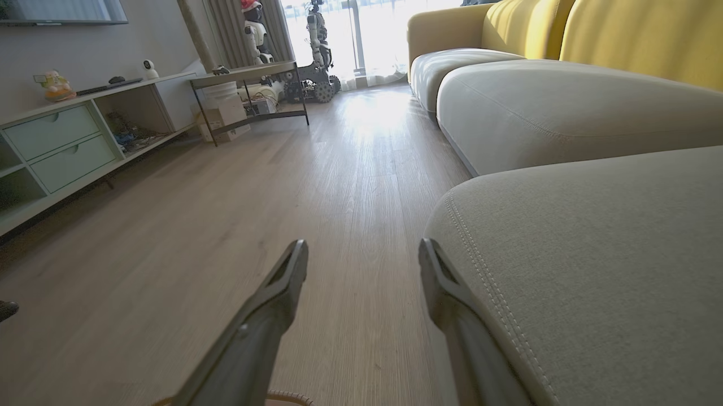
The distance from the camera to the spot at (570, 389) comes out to 0.18 m.
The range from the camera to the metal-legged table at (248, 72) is 1.75 m.
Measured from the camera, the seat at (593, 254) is 0.25 m away.
